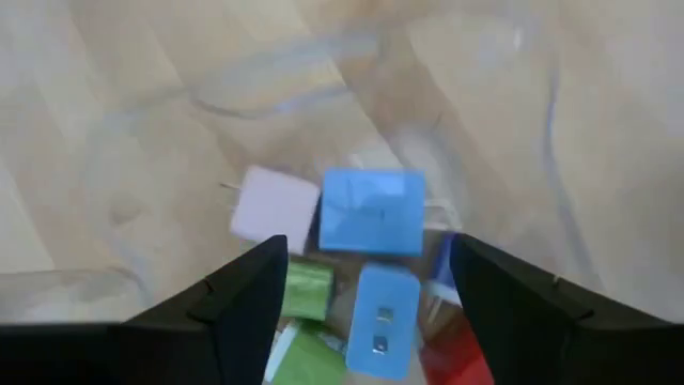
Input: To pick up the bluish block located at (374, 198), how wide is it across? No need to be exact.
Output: 2 inches
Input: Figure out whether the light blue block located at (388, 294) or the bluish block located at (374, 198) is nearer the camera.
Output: the light blue block
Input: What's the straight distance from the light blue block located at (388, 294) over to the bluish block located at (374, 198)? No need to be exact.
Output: 2 inches
